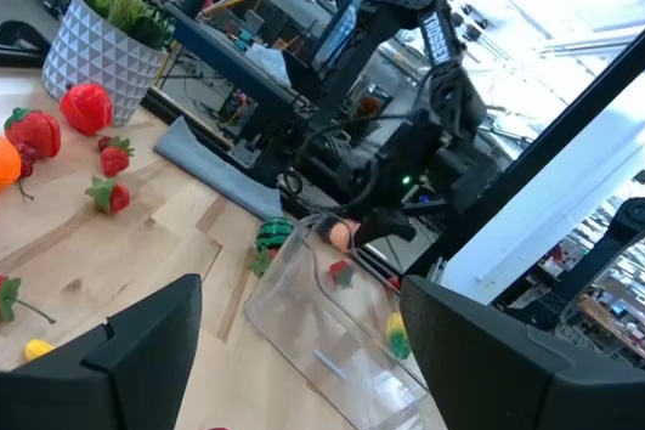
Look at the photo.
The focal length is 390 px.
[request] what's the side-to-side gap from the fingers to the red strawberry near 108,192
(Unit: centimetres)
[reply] 14 centimetres left
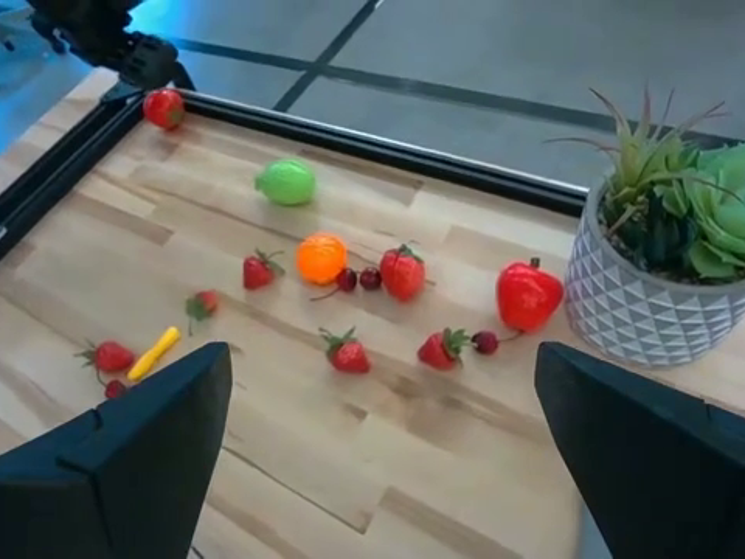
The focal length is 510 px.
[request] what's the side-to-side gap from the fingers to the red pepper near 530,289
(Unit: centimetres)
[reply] 14 centimetres right
